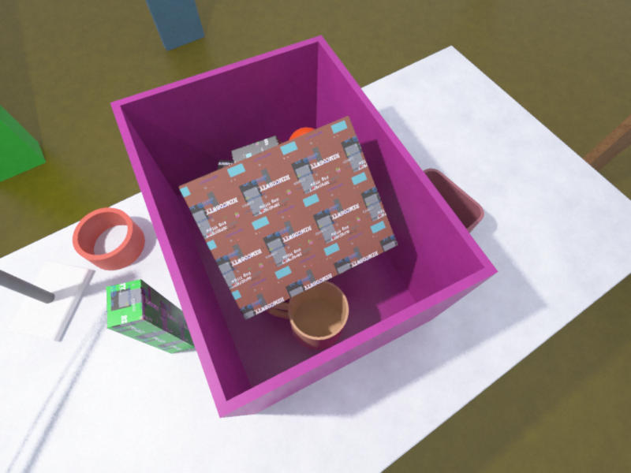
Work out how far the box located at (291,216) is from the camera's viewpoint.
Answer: The camera is 417 mm from the box located at (291,216).
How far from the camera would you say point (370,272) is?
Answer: That's 600 mm.
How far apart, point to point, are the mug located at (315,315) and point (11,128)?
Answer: 1814 mm
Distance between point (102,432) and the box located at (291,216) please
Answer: Approximately 400 mm.
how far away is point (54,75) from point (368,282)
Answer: ~2379 mm
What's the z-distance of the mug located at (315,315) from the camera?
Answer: 564 mm.
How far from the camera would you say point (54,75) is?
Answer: Looks like 2076 mm.
